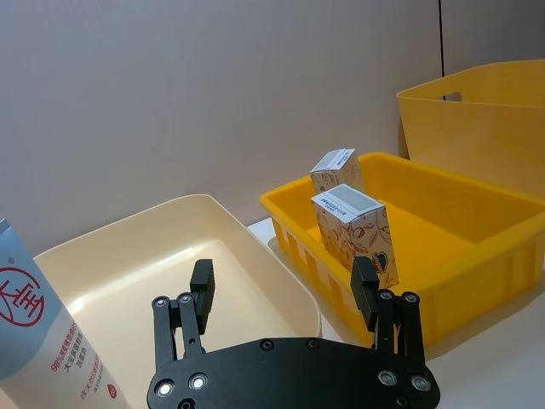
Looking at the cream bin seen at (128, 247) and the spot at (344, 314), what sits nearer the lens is the spot at (344, 314).
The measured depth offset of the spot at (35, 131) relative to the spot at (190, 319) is two hundred thirty-one millimetres.
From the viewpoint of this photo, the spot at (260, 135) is four hundred eighty-one millimetres away.
